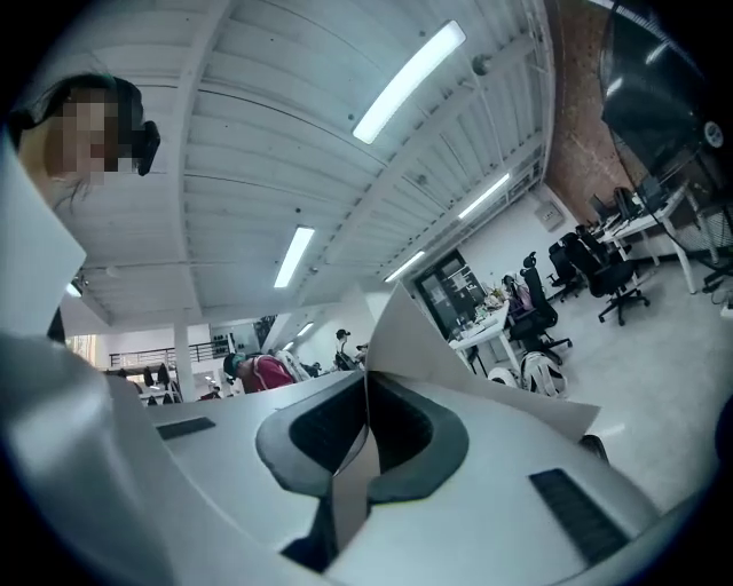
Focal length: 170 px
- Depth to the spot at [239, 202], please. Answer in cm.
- 150.0 centimetres
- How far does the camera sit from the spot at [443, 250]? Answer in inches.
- 187.2 inches
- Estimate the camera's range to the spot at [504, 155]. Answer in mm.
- 2226 millimetres
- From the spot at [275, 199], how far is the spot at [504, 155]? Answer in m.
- 3.880 metres
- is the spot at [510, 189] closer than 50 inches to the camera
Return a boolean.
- false
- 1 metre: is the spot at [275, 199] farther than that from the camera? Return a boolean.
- true
